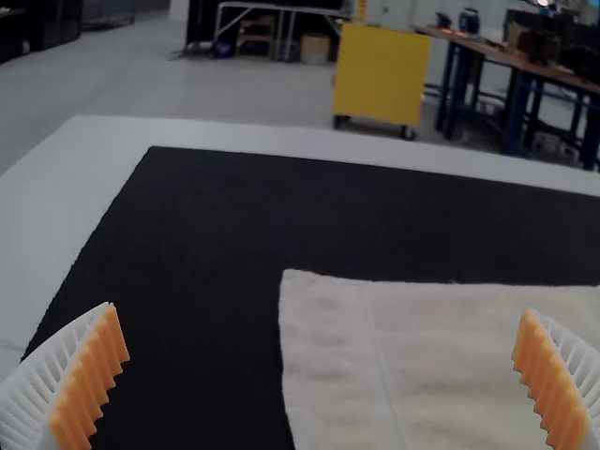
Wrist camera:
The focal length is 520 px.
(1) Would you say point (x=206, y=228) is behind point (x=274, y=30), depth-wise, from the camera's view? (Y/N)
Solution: N
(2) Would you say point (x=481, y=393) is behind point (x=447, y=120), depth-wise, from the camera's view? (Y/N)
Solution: N
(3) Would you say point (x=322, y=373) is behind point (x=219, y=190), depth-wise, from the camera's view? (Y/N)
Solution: N
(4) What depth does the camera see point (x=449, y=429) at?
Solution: about 35.5 cm
